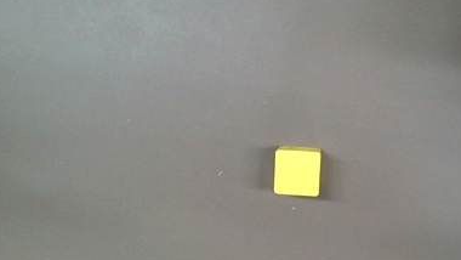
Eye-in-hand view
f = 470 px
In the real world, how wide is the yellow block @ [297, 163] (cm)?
5.0
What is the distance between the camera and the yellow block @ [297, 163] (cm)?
52.1
